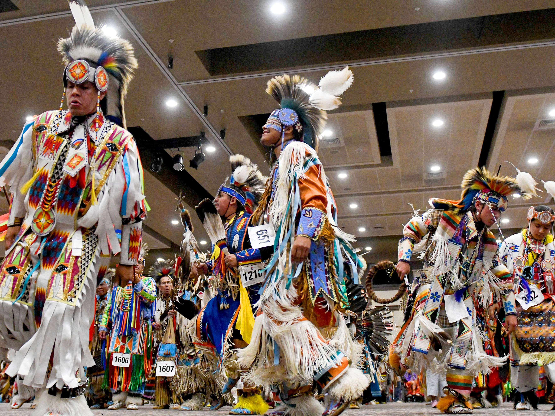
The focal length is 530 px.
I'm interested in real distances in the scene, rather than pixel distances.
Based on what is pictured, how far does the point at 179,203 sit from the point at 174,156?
17.5 feet

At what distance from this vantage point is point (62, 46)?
8.46ft

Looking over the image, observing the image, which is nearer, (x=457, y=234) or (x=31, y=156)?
(x=31, y=156)

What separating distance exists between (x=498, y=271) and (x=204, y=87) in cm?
528

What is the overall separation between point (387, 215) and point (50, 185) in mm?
12500

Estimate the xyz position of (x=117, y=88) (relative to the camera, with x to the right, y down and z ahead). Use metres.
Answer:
(-0.80, -0.60, 2.65)

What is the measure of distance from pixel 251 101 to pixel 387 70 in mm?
2143

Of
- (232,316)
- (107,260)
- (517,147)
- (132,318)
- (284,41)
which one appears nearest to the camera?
(107,260)

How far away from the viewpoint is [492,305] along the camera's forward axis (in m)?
4.25

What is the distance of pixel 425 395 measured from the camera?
5.65m

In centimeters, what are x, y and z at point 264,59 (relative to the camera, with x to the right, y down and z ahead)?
(-18, -208, 738)

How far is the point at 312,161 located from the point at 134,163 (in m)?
0.87

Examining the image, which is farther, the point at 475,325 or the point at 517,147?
the point at 517,147

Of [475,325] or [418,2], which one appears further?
[418,2]

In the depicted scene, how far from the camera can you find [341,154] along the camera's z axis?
10.2 meters

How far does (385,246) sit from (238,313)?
1460 centimetres

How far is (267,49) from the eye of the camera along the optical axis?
738cm

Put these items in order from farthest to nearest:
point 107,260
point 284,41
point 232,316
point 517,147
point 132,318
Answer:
point 517,147 → point 284,41 → point 132,318 → point 232,316 → point 107,260

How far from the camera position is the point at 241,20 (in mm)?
6429

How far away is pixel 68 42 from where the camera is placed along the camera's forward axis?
255 cm

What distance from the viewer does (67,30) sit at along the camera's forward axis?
5.10m

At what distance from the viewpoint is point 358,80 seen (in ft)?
25.0

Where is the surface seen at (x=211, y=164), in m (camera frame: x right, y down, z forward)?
(-1.34, -0.88, 10.79)
